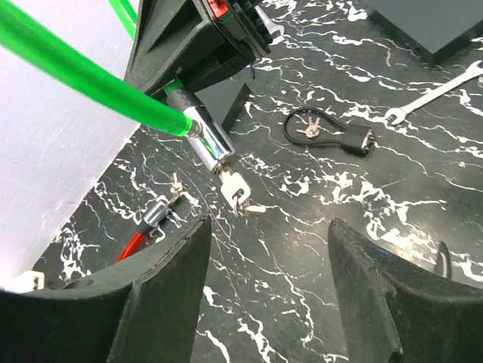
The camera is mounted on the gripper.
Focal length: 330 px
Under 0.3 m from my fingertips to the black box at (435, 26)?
no
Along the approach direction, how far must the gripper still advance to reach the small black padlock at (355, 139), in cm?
22.9 cm
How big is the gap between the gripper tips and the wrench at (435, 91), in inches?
14.5 in
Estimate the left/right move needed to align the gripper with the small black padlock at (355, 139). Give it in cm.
10.8 cm to the right
